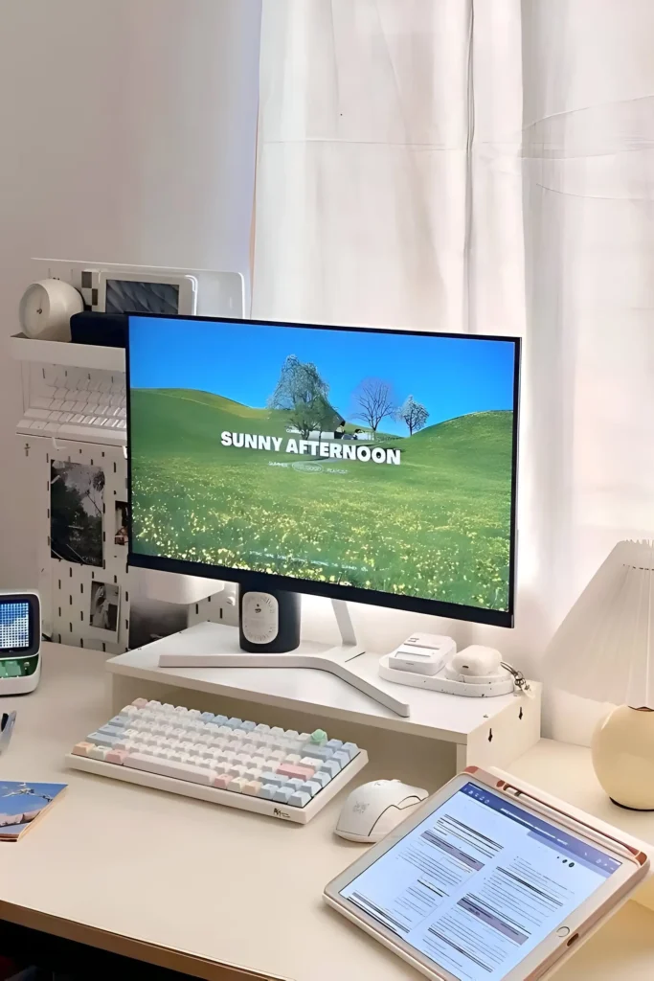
the pastel mechanical keyboard at pixel (221, 761) depth from viewpoint:
1.97 metres
the computer monitor depth from viewpoint:
2.07 metres
the spot at (501, 150) depth from viewpoint:
2.07 metres
the white computer mouse depth from viewpoint:
1.86 metres
